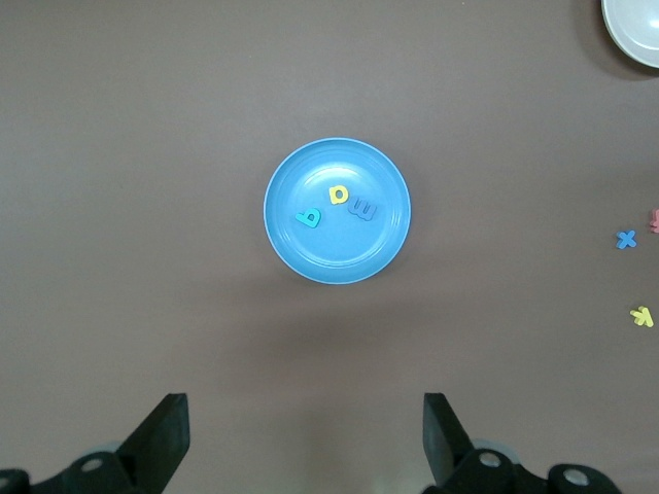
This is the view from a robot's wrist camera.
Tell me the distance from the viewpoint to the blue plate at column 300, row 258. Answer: 0.56m
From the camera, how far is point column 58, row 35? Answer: 0.52m
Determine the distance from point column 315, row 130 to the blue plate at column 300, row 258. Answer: 0.18m
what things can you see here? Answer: a blue plate with three small letters on it, part of a white dish, a few more small colourful pieces and two black gripper fingers.
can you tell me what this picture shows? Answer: it's a view down onto a plain grey-brown surface with a blue plate holding colourful letters, some more small pieces and a white dish off to the right, and black gripper fingers at the bottom.
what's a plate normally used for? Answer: it's normally used for serving or holding food.
